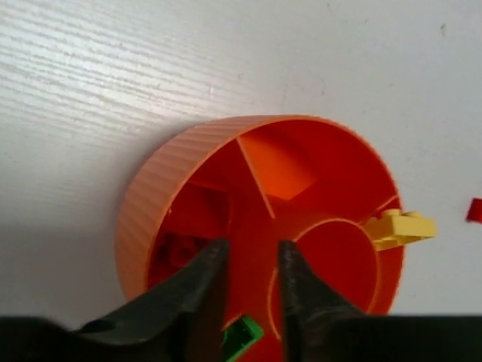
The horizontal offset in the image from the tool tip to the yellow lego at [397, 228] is 6.8 cm to the right.
